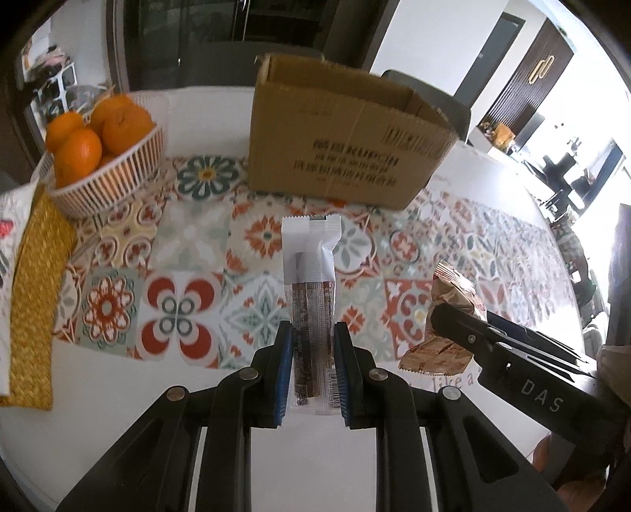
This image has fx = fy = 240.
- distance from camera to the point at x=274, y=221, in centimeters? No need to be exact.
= 29
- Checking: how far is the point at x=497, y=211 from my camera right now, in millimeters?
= 453
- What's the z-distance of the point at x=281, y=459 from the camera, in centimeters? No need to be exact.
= 17
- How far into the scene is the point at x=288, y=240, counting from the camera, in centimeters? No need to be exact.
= 12
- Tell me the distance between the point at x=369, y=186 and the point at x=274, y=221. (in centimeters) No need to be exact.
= 13
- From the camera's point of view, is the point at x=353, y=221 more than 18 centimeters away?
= Yes.
